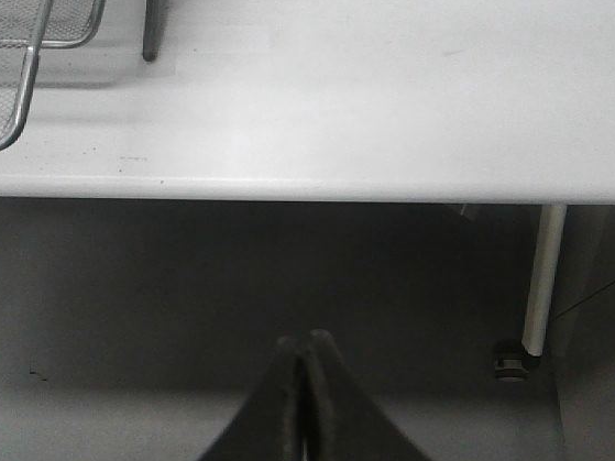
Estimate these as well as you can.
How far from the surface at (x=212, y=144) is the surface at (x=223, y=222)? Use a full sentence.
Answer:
The direct distance between the surface at (x=223, y=222) and the surface at (x=212, y=144) works out to 29.6 inches.
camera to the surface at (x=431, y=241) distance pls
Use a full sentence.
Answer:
The distance between the lens and the surface at (x=431, y=241) is 44.1 inches.
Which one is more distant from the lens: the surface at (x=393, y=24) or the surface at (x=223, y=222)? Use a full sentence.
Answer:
Comparing the surface at (x=223, y=222) and the surface at (x=393, y=24), the more distant object is the surface at (x=223, y=222).
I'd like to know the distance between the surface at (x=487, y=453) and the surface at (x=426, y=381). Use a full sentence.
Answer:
The 3D distance between the surface at (x=487, y=453) and the surface at (x=426, y=381) comes to 6.2 inches.
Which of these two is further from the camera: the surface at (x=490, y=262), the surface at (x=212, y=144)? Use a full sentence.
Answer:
Of the two, the surface at (x=490, y=262) and the surface at (x=212, y=144), the farther is the surface at (x=490, y=262).
